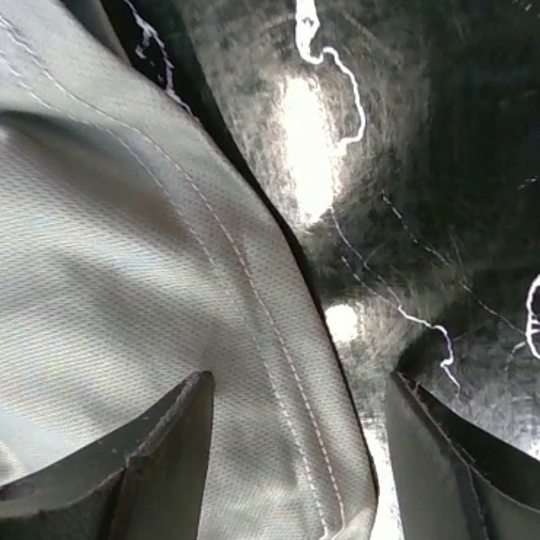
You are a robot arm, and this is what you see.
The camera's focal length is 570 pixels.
For the fingers to line up with the grey cloth at pixel (34, 286), the hand should shift 6.6 cm to the left.
The grey cloth at pixel (34, 286) appears at a camera distance of 14.2 cm.
